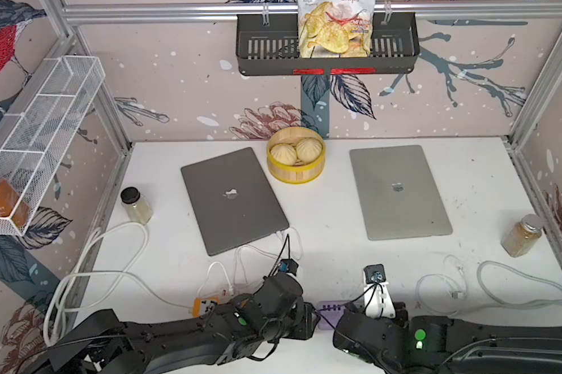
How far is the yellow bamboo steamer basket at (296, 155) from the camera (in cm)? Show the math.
Physical size ≈ 16.3 cm
Endpoints: (267, 155), (326, 155)
Size in pixels = 326 - 267 = 59 px
Focal length ≈ 410 px
Depth = focal length · physical size / size in pixels = 410 · 16.3 / 59 = 113.3 cm
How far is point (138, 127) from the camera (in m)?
1.24
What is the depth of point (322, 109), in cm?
121.3
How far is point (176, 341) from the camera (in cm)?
52.1
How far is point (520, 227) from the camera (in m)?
0.92
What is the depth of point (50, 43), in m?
0.95
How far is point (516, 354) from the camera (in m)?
0.49
